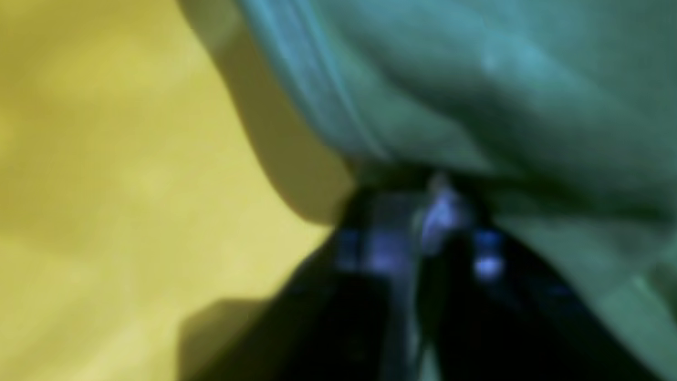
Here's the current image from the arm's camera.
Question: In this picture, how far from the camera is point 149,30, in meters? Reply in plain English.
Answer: Point 149,30 has a depth from the camera of 0.14 m.

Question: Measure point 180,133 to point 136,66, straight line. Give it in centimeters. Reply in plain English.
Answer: Going straight from point 180,133 to point 136,66 covers 2 cm.

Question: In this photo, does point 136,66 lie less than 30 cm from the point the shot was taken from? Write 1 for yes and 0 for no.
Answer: 1

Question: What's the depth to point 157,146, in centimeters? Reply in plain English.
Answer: Looking through the camera, point 157,146 is about 14 cm away.

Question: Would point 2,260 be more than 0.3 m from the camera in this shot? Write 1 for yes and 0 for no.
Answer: 0

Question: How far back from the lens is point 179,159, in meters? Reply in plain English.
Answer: The depth of point 179,159 is 0.14 m.

